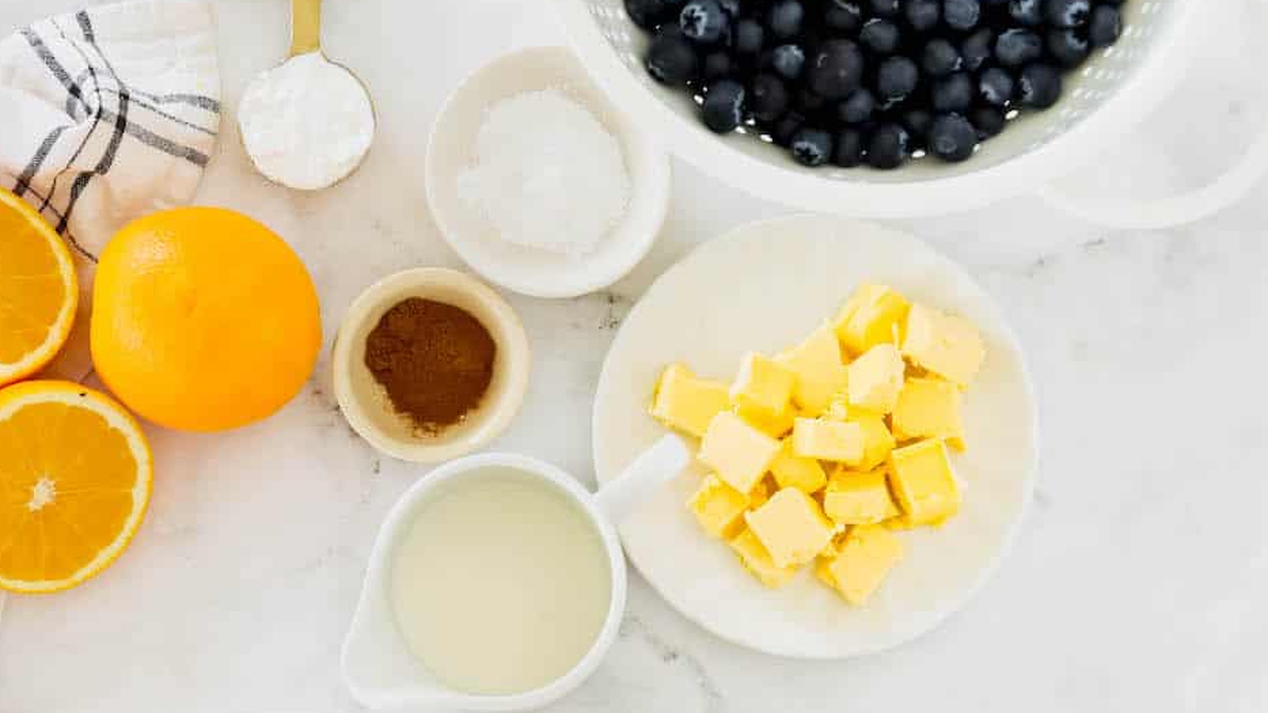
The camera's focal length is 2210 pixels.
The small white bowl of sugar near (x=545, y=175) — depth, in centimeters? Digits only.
71.8
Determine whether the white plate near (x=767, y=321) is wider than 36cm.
no
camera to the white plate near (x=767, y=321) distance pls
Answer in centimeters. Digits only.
73.8
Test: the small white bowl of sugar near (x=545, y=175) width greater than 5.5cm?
yes
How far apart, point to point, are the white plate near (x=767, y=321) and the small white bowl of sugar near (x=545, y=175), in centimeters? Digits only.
8.9
